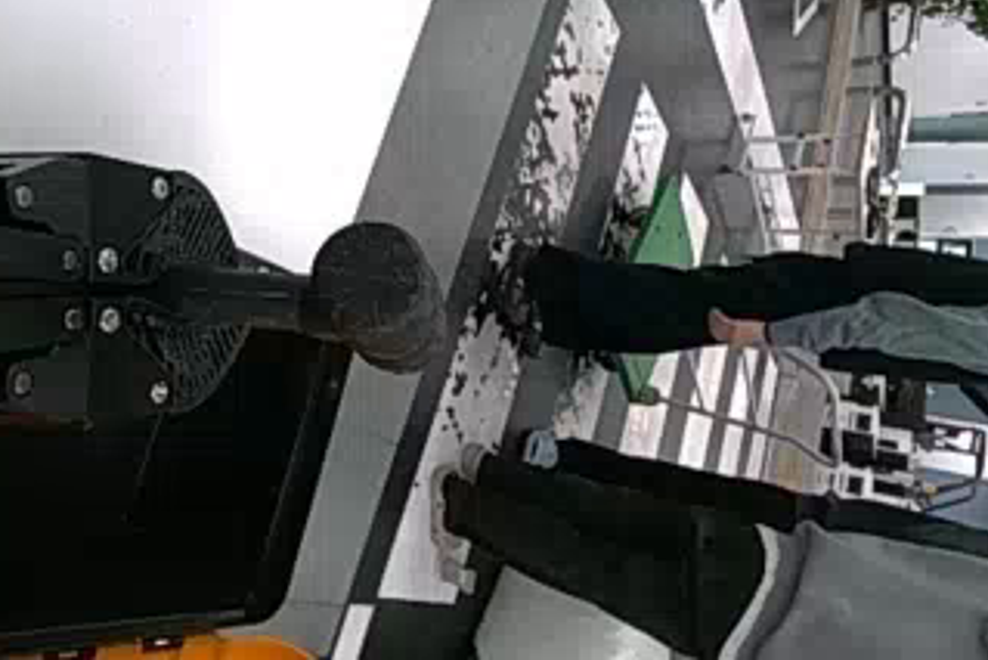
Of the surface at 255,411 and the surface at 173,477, the surface at 173,477 is lower.
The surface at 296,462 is 5in above the table.
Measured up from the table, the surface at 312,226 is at 0in.
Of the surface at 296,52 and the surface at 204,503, the surface at 296,52 is lower.
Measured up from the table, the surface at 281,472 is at 5in.
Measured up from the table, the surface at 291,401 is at 5in.
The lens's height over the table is 16in.
